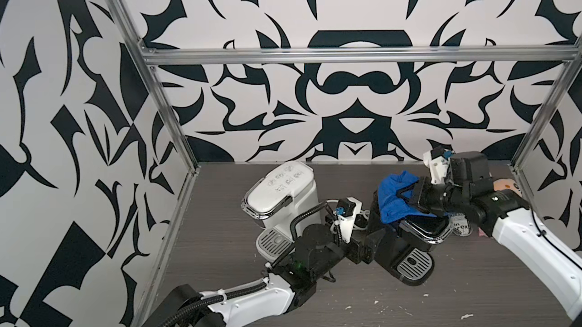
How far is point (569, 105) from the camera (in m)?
1.003
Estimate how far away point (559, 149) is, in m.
1.047
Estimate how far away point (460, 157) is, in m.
0.633
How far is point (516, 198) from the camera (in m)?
0.596
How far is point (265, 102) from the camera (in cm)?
107.3
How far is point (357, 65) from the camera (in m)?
0.984
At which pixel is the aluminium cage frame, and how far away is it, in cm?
(579, 53), 92.0 cm
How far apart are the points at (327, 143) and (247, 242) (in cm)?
44.1
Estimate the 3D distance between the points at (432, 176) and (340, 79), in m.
0.459
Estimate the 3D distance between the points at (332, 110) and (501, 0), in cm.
53.8
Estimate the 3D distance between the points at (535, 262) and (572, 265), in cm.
4.9
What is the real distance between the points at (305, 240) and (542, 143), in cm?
92.8
